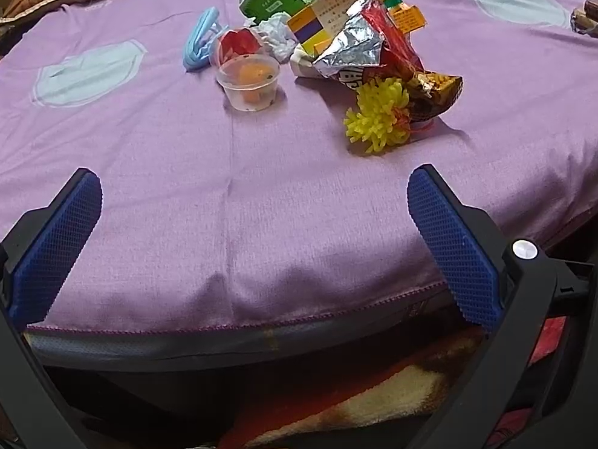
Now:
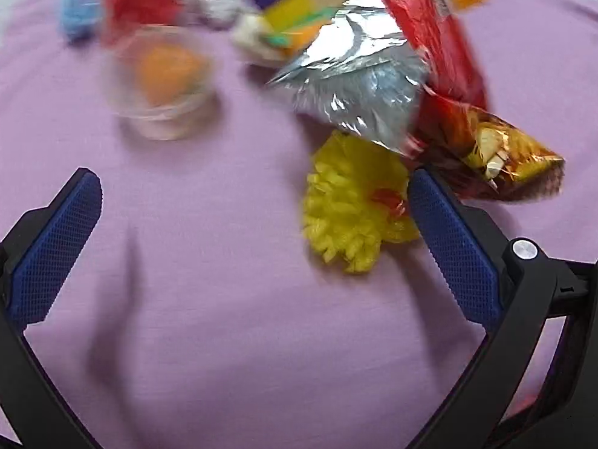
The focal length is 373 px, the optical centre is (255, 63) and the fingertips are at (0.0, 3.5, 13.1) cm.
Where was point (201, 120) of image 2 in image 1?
[273, 102]
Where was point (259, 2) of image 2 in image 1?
[300, 39]
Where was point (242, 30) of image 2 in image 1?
[293, 55]
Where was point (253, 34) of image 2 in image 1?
[299, 56]
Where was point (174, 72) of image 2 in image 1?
[256, 74]
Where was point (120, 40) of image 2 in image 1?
[227, 61]
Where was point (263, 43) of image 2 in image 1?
[305, 61]
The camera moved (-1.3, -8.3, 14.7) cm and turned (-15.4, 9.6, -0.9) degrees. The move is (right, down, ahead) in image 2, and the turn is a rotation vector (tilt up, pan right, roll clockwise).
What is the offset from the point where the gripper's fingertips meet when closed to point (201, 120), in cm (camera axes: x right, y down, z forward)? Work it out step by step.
Same point in image 1: (273, 102)
Lens distortion: small
Corrected for the turn = (273, 102) rotated by (15.4, -9.6, 0.9) degrees = (210, 1)
Disparity in y = 1 - 120 = -119 px
Pixels from centre = 1 - 63 = -62 px
Depth = (focal length * move down - pixels from centre * move ahead) / disparity = (373 * (-8.3) - (-62) * 14.7) / (-119) = (-3095.9 - (-911.4)) / (-119) = -2184.5 / (-119) = 18.4 cm
Right of the camera = (x - centre x) * depth / focal length = (201 - 255) * 18.4 / 373 = -2.7 cm
Down from the camera = (y - centre y) * depth / focal length = (120 - 63) * 18.4 / 373 = 2.8 cm
From the fingertips = (right, down, depth) - fingertips = (-2.7, 2.8, 18.4) - (0.0, 3.5, 13.1) = (-2.7, -0.7, 5.3) cm
Is that point where the fingertips would close? no
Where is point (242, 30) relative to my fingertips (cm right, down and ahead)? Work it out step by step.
Same point in image 1: (293, 55)
Lens distortion: small
Corrected for the turn = (293, 55) rotated by (15.4, -9.6, 0.9) degrees = (231, -48)
Disparity in y = -48 - 30 = -78 px
Pixels from centre = -48 - 63 = -111 px
Depth = (focal length * move down - pixels from centre * move ahead) / disparity = (373 * (-8.3) - (-111) * 14.7) / (-78) = (-3095.9 - (-1631.7)) / (-78) = -1464.2 / (-78) = 18.8 cm
Right of the camera = (x - centre x) * depth / focal length = (242 - 255) * 18.8 / 373 = -0.7 cm
Down from the camera = (y - centre y) * depth / focal length = (30 - 63) * 18.8 / 373 = -1.7 cm
From the fingertips = (right, down, depth) - fingertips = (-0.7, -1.7, 18.8) - (0.0, 3.5, 13.1) = (-0.7, -5.2, 5.7) cm
Is that point where the fingertips would close? no
